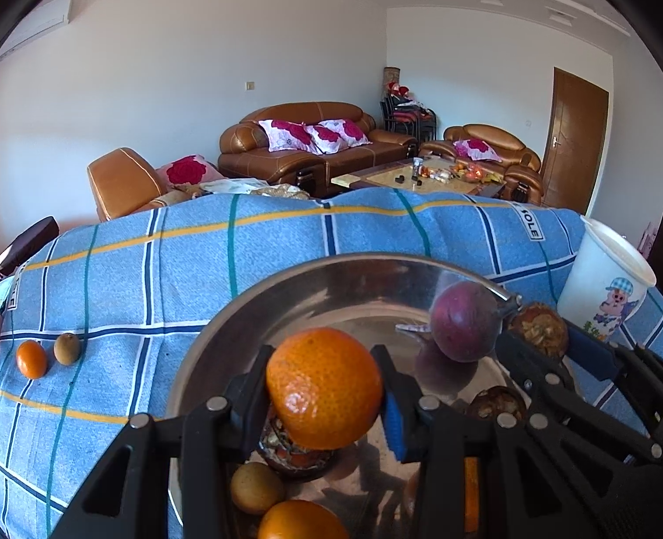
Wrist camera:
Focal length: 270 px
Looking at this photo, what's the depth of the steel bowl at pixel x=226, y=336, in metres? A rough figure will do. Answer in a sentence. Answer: The distance from the camera to the steel bowl at pixel x=226, y=336 is 0.15m.
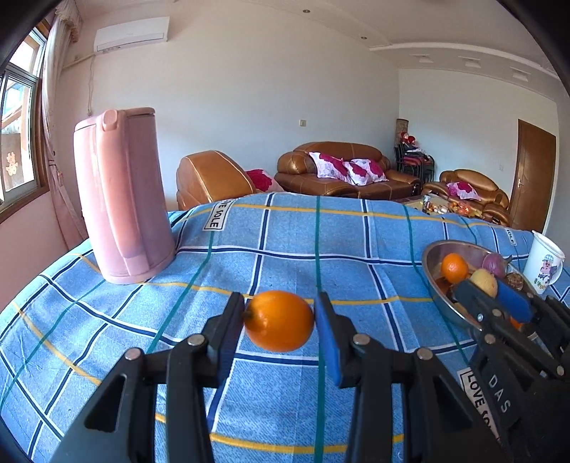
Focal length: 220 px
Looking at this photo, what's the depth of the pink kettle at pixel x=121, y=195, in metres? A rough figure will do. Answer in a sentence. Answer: The distance from the camera to the pink kettle at pixel x=121, y=195 is 0.16m.
